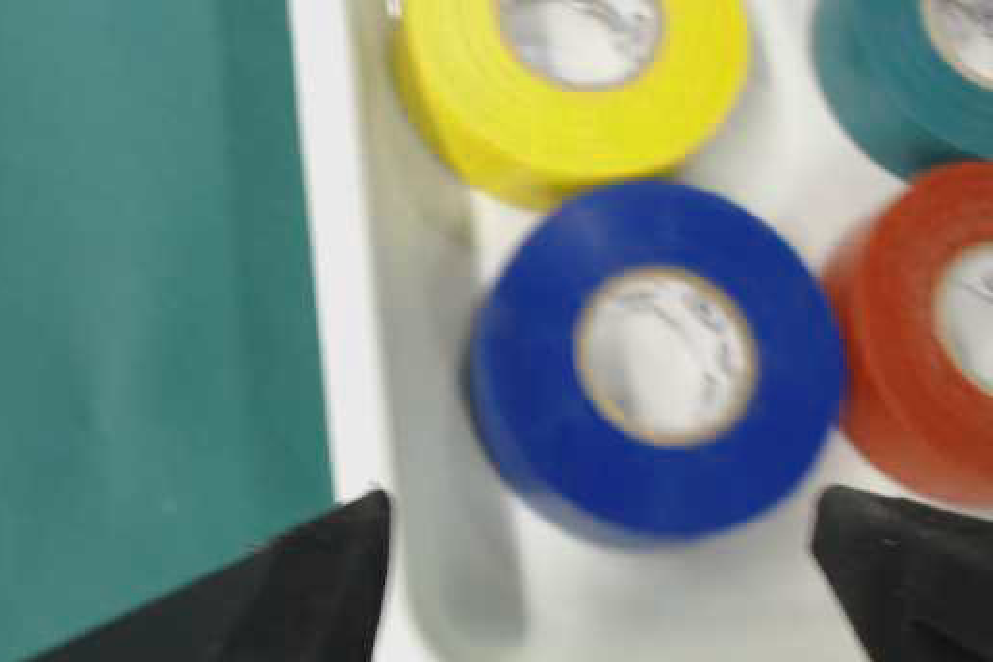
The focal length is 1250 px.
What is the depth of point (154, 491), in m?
0.250
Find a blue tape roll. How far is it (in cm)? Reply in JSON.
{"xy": [605, 482], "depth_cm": 24.1}
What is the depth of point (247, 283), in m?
0.263
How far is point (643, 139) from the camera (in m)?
0.257
